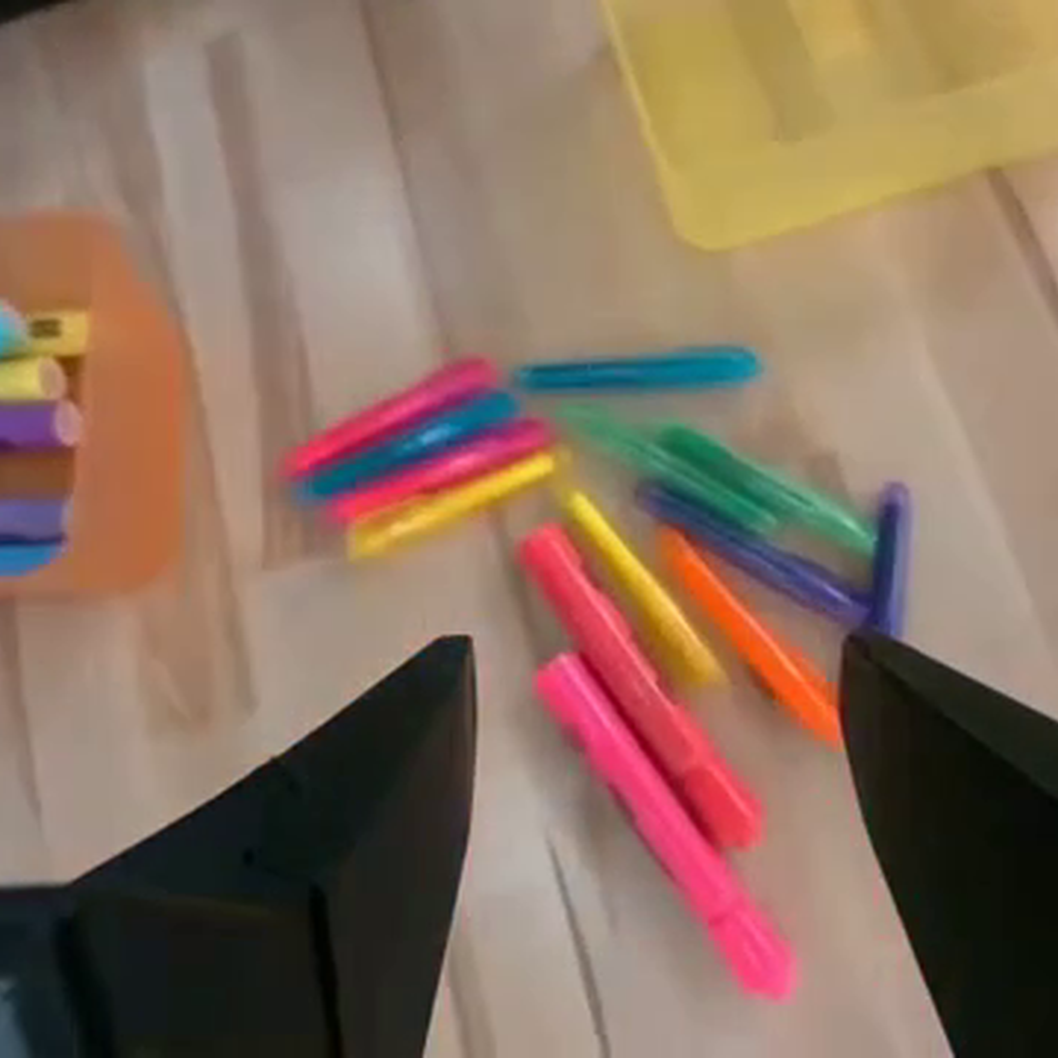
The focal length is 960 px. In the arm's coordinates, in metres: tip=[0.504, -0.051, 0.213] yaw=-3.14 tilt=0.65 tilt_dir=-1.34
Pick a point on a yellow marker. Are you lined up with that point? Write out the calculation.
Yellow marker: at (697, 671)
Going straight down, the gripper lands at: (728, 750)
Gap right in the picture ≈ -0.009 m
Gap up in the picture ≈ 0.025 m
Picture right, in the arm's axes = (cos(yaw), sin(yaw)) = (cos(-3.14), sin(-3.14)) = (-1.000, -0.002)
Picture up, in the arm's axes = (-sin(yaw), cos(yaw)) = (0.002, -1.000)
Move = gap right * picture right + gap up * picture up = -0.009 * (-1.000, -0.002) + 0.025 * (0.002, -1.000) = (0.009, -0.025) m
New position = tip + move = (0.504, -0.051) + (0.009, -0.025) = (0.513, -0.076) m
Length of the move = sqrt(0.009^2 + (-0.025)^2) = 0.027 m
Lined up (within 0.02 m)? 0.027 >= 0.02, so no
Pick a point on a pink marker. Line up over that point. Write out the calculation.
Pink marker: at (756, 953)
Going straight down, the gripper lands at: (728, 750)
Gap right in the picture ≈ 0.007 m
Gap up in the picture ≈ -0.061 m
Picture right, in the arm's axes = (cos(yaw), sin(yaw)) = (cos(-3.14), sin(-3.14)) = (-1.000, -0.002)
Picture up, in the arm's axes = (-sin(yaw), cos(yaw)) = (0.002, -1.000)
Move = gap right * picture right + gap up * picture up = 0.007 * (-1.000, -0.002) + (-0.061) * (0.002, -1.000) = (-0.007, 0.061) m
New position = tip + move = (0.504, -0.051) + (-0.007, 0.061) = (0.497, 0.010) m
Length of the move = sqrt((-0.007)^2 + 0.061^2) = 0.061 m
Already lined up (within 0.02 m)? 0.061 >= 0.02, so no
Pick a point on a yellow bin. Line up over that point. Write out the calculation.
Yellow bin: at (847, 142)
Going straight down, the gripper lands at: (728, 750)
Gap right in the picture ≈ 0.046 m
Gap up in the picture ≈ 0.188 m
Picture right, in the arm's axes = (cos(yaw), sin(yaw)) = (cos(-3.14), sin(-3.14)) = (-1.000, -0.002)
Picture up, in the arm's axes = (-sin(yaw), cos(yaw)) = (0.002, -1.000)
Move = gap right * picture right + gap up * picture up = 0.046 * (-1.000, -0.002) + 0.188 * (0.002, -1.000) = (-0.046, -0.188) m
New position = tip + move = (0.504, -0.051) + (-0.046, -0.188) = (0.458, -0.239) m
Length of the move = sqrt((-0.046)^2 + (-0.188)^2) = 0.194 m
Already lined up (within 0.02 m)? 0.194 >= 0.02, so no
